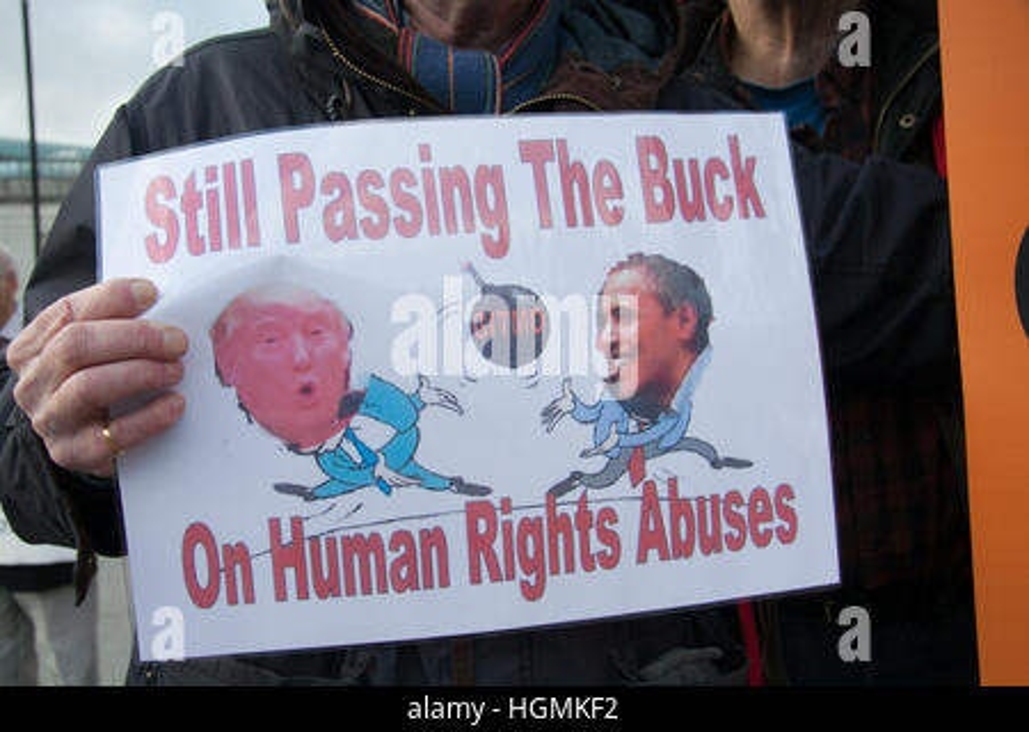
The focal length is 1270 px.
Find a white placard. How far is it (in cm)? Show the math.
Pixel: (469, 376)
Endpoints: (120, 458), (812, 348)
Apparent span = √((812 - 120)² + (458 - 348)²) = 701 px
Physical span ≈ 41.0 cm
Depth = focal length · physical span / apparent span = 1270 · 41.0 / 701 = 74.3 cm
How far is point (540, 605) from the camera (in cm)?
74.6
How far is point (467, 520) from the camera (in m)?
0.740
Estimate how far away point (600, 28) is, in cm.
88.9
